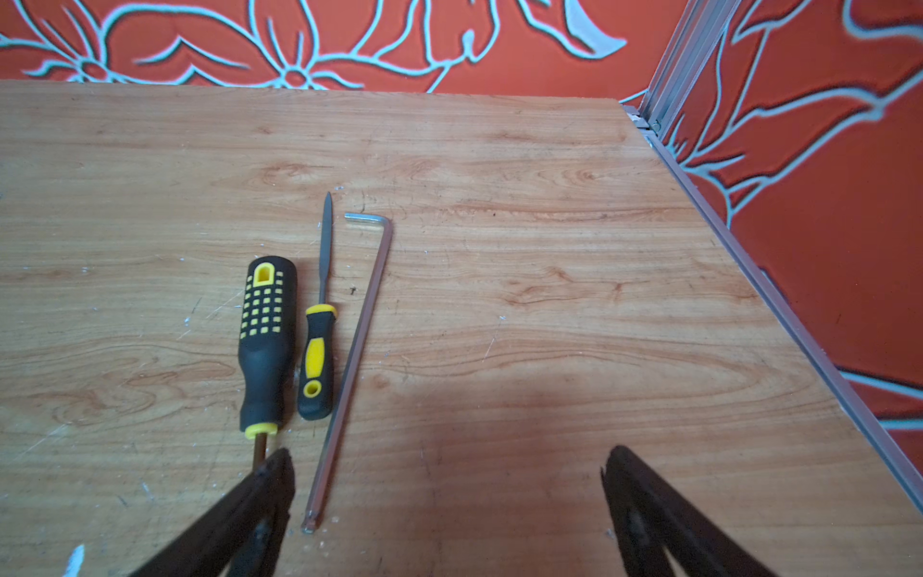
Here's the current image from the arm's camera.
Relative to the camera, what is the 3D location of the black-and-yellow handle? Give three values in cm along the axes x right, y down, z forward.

-6.9, 4.0, 16.9

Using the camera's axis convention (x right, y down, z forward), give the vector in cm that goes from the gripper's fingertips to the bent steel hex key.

-5.2, -2.3, 10.0

